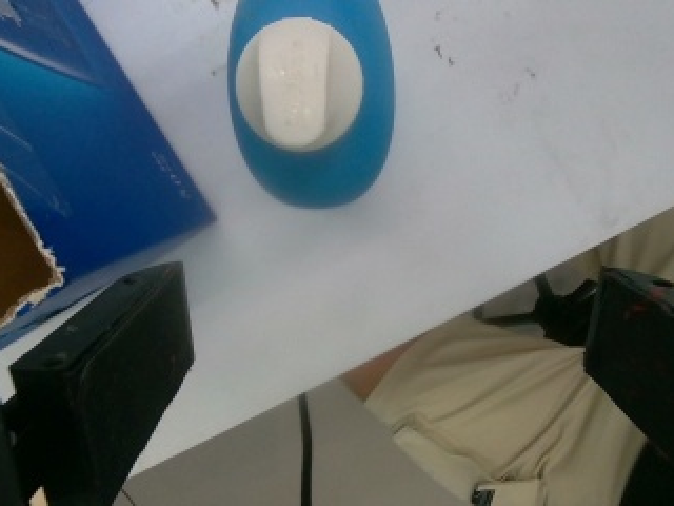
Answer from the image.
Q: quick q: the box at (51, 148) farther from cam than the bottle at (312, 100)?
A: Yes
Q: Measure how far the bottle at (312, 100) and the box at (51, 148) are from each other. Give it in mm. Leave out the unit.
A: 135
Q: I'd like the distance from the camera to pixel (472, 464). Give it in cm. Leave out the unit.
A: 44.3
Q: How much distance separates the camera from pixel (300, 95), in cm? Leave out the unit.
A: 11.0
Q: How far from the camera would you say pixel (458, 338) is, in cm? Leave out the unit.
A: 49.3
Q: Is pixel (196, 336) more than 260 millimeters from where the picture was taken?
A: Yes
